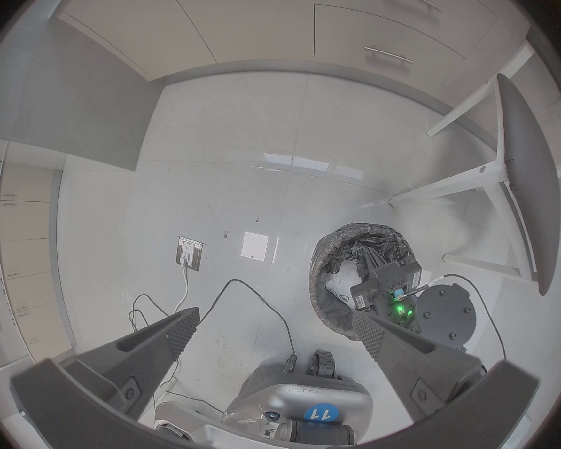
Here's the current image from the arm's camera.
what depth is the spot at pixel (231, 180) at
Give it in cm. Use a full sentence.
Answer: Along the camera's viewing axis, the spot at pixel (231, 180) is 58.4 cm out.
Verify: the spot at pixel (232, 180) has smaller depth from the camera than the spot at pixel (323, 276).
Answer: No
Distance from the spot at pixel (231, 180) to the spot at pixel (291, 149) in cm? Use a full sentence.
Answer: Taking depth into account, the spot at pixel (291, 149) and the spot at pixel (231, 180) are 24.5 cm apart.
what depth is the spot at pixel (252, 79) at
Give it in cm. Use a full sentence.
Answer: By my estimate, the spot at pixel (252, 79) is 57.5 cm from the camera.
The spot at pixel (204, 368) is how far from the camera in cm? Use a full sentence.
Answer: The distance from the camera to the spot at pixel (204, 368) is 60.5 cm.
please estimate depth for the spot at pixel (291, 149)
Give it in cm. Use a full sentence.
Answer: From where the picture was taken, the spot at pixel (291, 149) is about 56.0 cm away.
